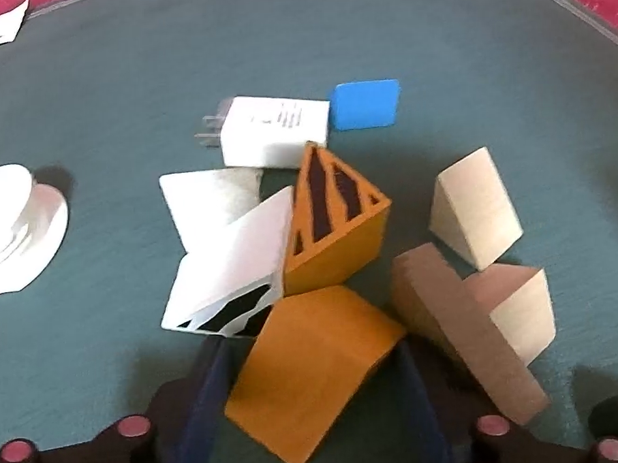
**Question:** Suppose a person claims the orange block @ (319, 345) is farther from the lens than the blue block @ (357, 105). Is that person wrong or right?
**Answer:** wrong

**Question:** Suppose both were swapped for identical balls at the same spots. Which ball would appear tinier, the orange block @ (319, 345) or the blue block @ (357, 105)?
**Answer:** the blue block

